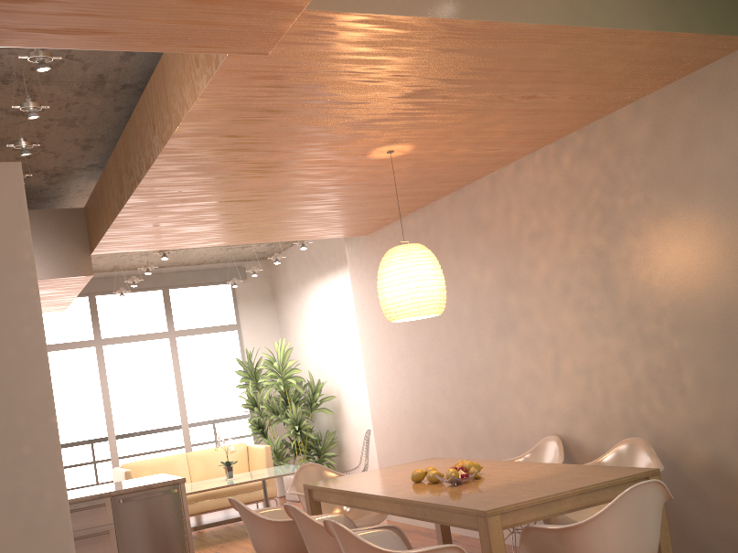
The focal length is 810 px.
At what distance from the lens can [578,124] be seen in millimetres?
5147

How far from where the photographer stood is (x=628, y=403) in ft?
16.4

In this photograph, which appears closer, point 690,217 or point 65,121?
point 690,217

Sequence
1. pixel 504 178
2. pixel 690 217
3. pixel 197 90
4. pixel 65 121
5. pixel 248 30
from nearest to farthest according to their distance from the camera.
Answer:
pixel 248 30
pixel 197 90
pixel 690 217
pixel 65 121
pixel 504 178

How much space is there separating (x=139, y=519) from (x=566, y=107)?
404 centimetres

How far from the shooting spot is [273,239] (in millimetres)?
7255

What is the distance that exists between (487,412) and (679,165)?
2499 mm

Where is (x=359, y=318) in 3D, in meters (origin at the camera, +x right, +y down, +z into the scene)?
(-0.09, 0.42, 8.10)

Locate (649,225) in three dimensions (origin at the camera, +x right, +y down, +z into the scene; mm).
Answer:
(1611, -286, 4794)

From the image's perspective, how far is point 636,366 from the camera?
4.93 m

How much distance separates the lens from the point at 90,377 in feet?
34.9

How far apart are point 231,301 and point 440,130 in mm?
7465

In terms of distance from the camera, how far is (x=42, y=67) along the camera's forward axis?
3.41 m

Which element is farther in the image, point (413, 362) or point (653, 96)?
point (413, 362)

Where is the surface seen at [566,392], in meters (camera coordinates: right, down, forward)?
(1.33, 0.79, 5.49)

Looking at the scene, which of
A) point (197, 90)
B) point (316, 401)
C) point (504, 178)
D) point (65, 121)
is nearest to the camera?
point (197, 90)

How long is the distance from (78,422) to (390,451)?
16.1 feet

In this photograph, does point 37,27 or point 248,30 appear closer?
point 37,27

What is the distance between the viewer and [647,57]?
4.13 meters

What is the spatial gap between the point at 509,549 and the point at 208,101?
13.4 feet

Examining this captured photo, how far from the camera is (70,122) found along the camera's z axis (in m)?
5.33

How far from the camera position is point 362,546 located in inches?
133

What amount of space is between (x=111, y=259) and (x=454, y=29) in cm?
768
